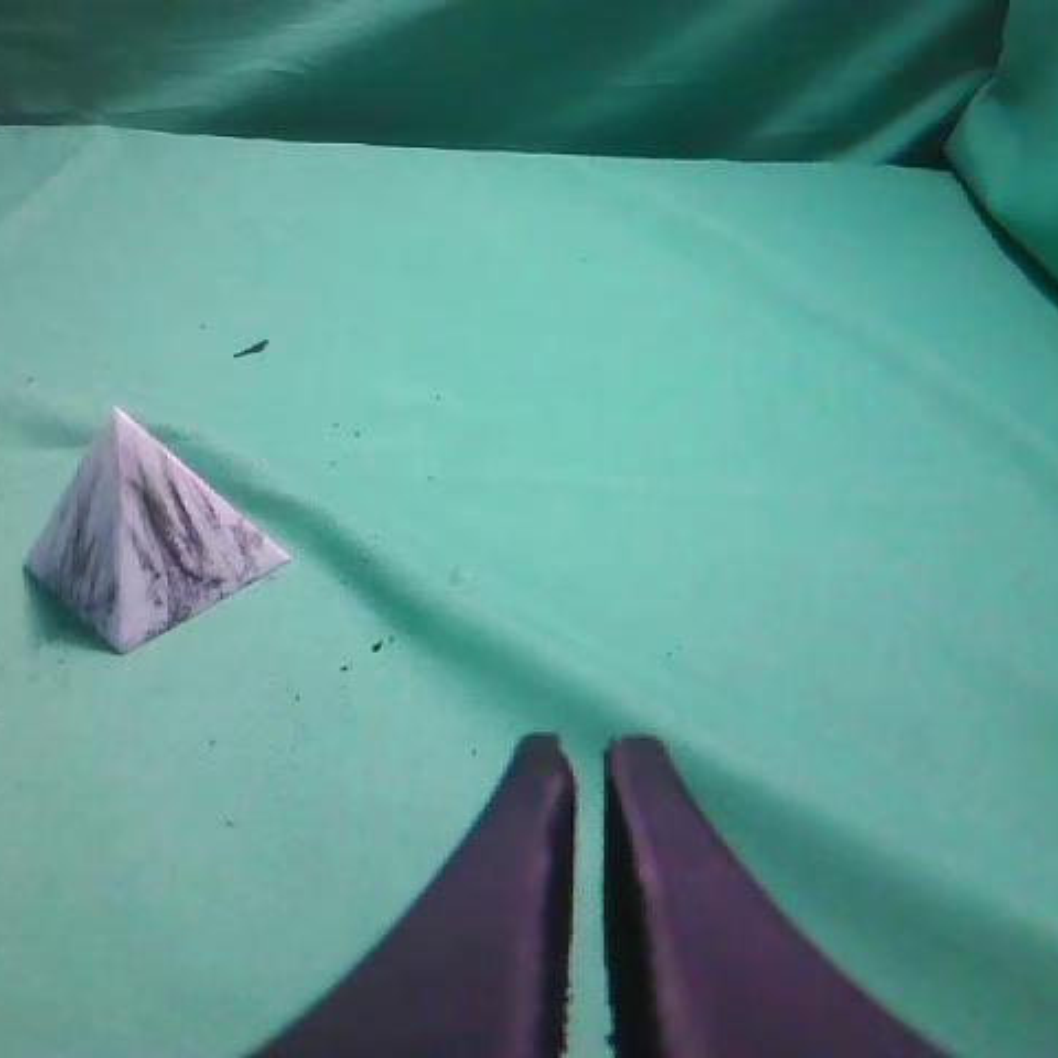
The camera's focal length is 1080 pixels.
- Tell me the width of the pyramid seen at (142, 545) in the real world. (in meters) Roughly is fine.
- About 0.06 meters.
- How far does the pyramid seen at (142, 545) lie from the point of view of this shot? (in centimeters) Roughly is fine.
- About 33 centimeters.
